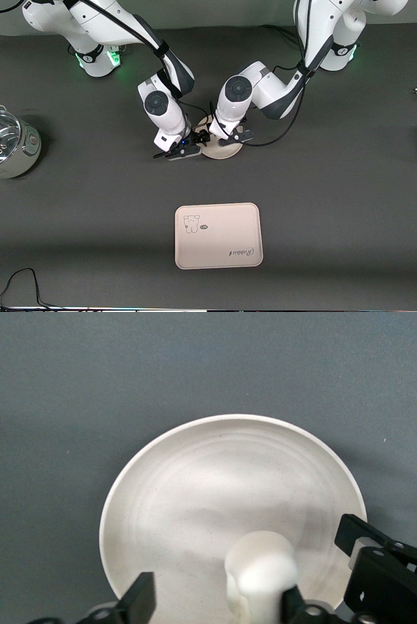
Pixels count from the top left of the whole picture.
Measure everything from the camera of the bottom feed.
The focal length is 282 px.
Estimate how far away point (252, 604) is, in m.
0.133
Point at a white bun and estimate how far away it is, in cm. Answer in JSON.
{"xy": [261, 591], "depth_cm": 13.1}
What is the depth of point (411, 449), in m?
0.219
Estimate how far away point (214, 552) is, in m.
0.233
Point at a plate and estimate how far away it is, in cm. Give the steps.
Location: (217, 507)
Opposite edges: (112, 589), (349, 471)
Apparent size = sqrt((349 - 112)**2 + (589 - 471)**2) = 265 px
Physical size ~ 19.2 cm
Depth = focal length * physical size / apparent size = 282 * 19.2 / 265 = 20.4 cm
